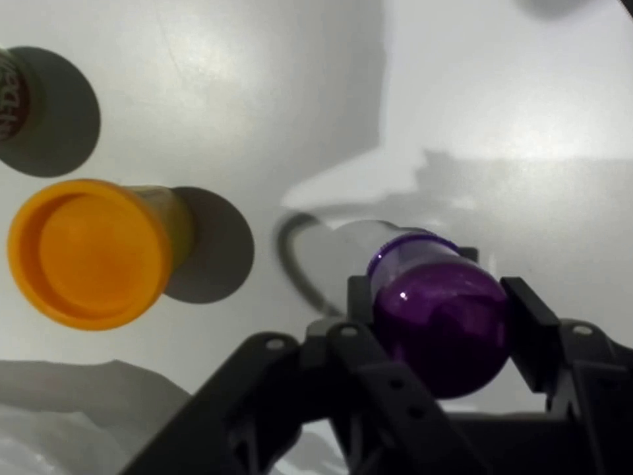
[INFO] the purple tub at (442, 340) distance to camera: 141 millimetres
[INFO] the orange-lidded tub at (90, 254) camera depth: 168 millimetres
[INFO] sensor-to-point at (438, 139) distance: 198 millimetres
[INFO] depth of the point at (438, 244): 174 millimetres
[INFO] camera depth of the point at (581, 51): 185 millimetres
